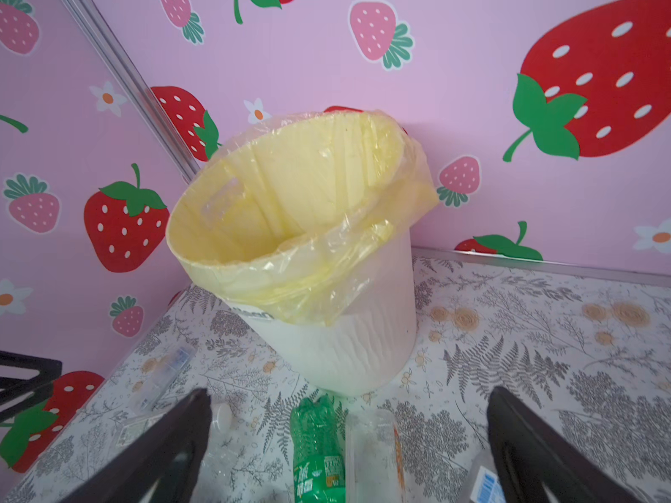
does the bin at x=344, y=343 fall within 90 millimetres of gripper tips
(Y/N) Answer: N
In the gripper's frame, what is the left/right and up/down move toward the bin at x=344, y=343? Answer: 3 millimetres left, then 145 millimetres down
